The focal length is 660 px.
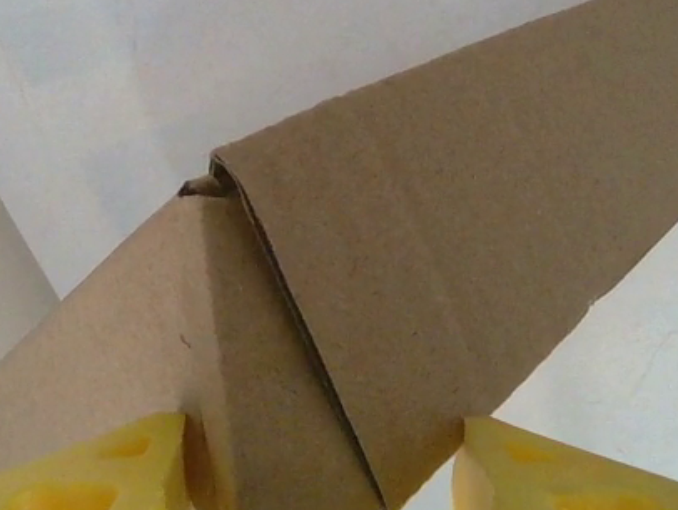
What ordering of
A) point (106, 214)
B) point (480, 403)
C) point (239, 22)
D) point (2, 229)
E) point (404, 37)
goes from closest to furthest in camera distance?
point (480, 403), point (404, 37), point (239, 22), point (106, 214), point (2, 229)

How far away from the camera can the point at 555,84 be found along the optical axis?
0.403ft

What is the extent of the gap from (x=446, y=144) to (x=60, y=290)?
0.619 m

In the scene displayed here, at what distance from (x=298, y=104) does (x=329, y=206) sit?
21.6cm

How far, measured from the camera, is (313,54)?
0.902ft

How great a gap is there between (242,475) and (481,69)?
0.251ft

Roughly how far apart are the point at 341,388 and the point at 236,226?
0.080 feet

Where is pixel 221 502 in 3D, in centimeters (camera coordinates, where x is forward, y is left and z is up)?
(8.1, 1.4, -3.0)

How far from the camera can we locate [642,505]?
6.9 centimetres

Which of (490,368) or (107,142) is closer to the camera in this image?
(490,368)

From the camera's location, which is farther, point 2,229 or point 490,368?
point 2,229

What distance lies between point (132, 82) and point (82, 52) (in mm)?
54

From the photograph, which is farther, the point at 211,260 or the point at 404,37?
the point at 404,37

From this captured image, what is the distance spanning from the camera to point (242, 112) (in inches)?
12.78

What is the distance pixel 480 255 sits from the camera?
0.102m

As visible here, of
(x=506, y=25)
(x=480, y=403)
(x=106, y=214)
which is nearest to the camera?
(x=480, y=403)

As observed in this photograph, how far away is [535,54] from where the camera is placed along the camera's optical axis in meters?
0.122

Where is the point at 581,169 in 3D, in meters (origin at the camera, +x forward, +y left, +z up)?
(0.121, -0.045, 0.016)

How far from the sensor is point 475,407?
9.5 cm

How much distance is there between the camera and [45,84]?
0.464 m

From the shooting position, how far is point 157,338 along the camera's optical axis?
9.6 centimetres

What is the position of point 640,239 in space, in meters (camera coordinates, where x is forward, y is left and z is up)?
(0.128, -0.058, 0.003)
